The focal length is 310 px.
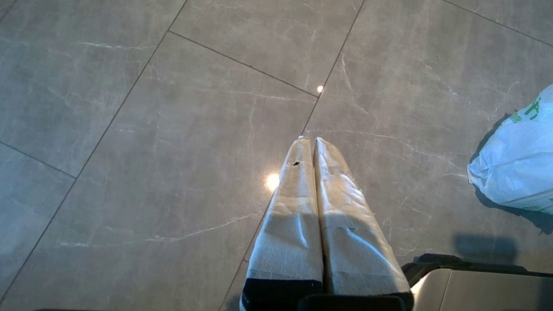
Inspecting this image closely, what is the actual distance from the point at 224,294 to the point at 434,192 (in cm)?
54.4

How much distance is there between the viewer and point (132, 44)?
79.5 cm

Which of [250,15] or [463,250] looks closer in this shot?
[463,250]

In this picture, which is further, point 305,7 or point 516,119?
point 305,7

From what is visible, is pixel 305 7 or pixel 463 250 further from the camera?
pixel 305 7

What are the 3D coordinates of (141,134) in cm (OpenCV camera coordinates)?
(-32.3, -4.9, 74.2)

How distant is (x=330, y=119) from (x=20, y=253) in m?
0.764

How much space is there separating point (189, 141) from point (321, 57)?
397mm

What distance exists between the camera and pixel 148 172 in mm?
722

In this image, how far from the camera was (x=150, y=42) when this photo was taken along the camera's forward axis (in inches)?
31.44

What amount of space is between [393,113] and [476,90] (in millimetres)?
239

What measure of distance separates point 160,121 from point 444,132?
705mm

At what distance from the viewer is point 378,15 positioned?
2.768ft

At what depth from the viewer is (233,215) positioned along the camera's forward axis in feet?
2.317

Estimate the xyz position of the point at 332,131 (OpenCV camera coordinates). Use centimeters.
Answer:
(13.8, -5.8, 76.1)

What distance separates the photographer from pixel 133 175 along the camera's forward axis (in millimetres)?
720

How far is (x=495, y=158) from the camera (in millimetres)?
668

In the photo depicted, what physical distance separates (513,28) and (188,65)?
0.890 meters

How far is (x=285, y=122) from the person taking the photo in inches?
30.00

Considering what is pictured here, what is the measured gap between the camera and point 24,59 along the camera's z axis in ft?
2.543

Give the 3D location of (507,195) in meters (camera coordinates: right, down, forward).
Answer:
(0.505, 0.089, 0.660)
